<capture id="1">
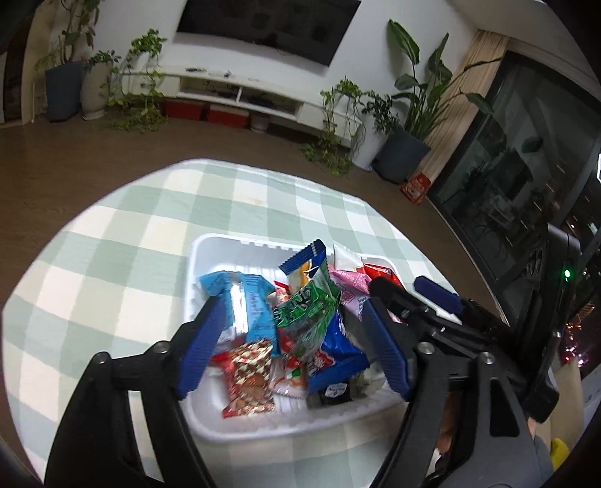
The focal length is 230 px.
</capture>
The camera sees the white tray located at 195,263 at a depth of twenty-one centimetres.
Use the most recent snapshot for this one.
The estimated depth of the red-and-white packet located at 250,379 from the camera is fourteen centimetres.
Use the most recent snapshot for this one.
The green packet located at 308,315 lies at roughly seventeen centimetres from the camera.
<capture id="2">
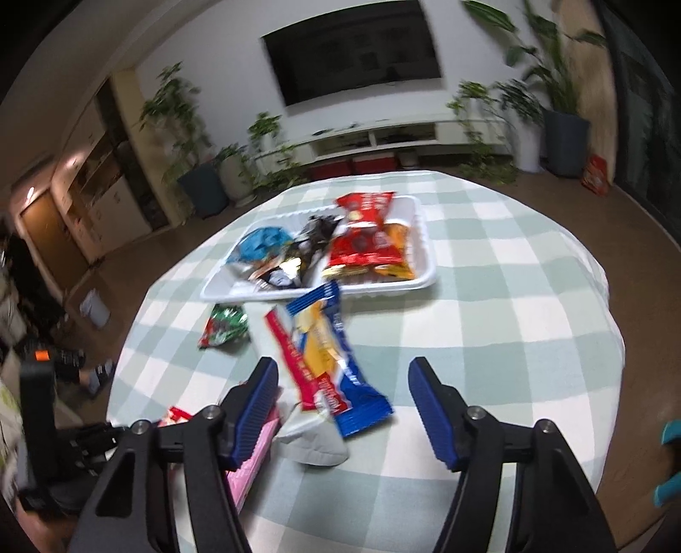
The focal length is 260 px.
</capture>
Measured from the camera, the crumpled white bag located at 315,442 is fourteen centimetres away.
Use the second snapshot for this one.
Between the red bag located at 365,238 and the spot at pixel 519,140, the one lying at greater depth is the spot at pixel 519,140.
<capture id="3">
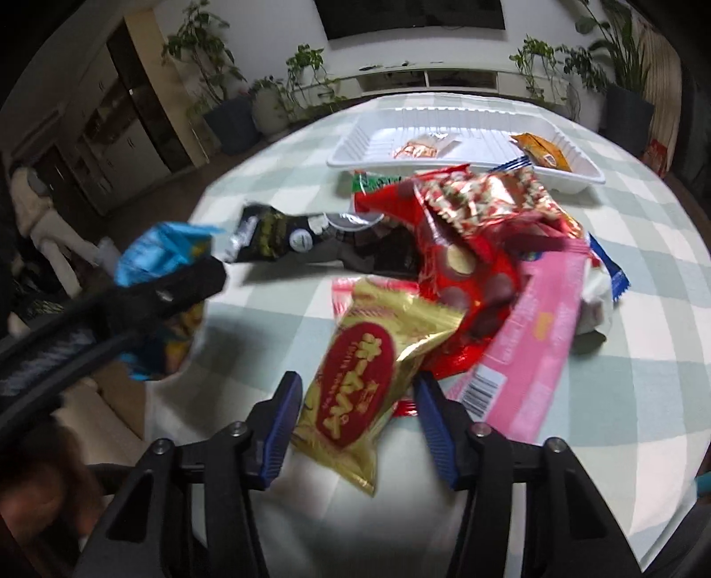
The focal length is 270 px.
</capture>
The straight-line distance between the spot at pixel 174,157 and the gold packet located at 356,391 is three hundred forty-one centimetres.
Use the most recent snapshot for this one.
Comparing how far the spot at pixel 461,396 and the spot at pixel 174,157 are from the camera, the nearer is the spot at pixel 461,396.
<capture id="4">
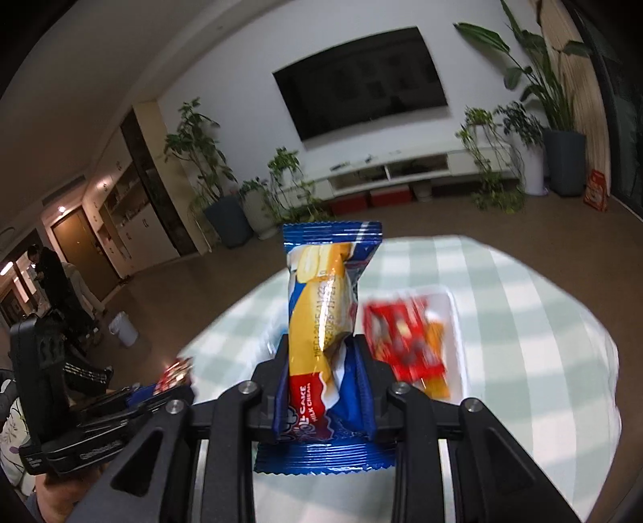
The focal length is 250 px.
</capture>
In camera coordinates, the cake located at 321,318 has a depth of ten centimetres.
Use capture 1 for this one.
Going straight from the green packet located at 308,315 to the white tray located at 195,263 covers twelve centimetres.
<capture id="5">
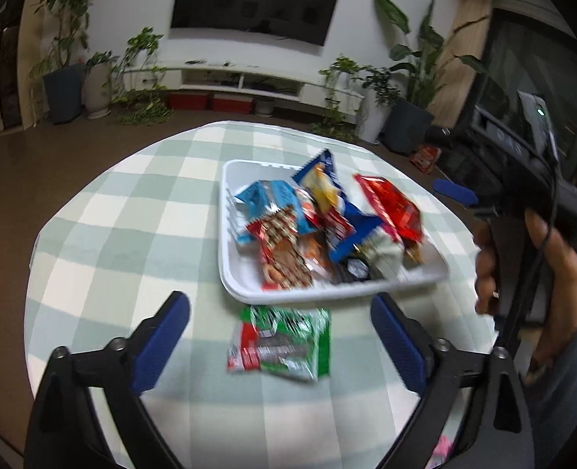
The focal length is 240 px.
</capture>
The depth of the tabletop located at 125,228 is twenty-one centimetres.
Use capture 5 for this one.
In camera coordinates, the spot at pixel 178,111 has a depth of one hundred sixty-two centimetres.
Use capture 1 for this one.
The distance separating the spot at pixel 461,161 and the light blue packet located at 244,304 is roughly two hundred ninety-one centimetres.
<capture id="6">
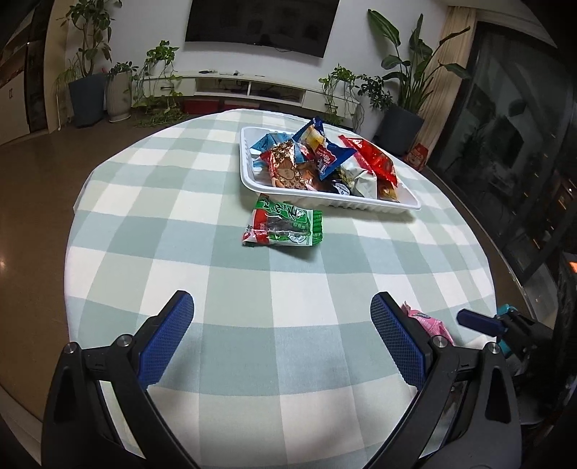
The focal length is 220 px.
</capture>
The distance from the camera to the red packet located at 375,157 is thirty centimetres.
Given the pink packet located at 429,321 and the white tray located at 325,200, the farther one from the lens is the white tray.
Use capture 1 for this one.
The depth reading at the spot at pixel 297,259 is twenty-two centimetres.
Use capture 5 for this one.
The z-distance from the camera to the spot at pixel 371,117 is one hundred eighty-six centimetres.
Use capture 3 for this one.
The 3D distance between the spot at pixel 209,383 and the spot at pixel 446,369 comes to fourteen centimetres.
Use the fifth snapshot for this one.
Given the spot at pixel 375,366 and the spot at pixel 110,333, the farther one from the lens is the spot at pixel 375,366.
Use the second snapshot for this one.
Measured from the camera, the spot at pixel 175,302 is thirty-six centimetres away.
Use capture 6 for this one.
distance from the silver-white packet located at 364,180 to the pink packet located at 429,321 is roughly nineteen centimetres
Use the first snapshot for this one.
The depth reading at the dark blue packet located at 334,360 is sixteen centimetres.
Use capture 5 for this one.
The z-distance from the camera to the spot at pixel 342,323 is twenty centimetres.
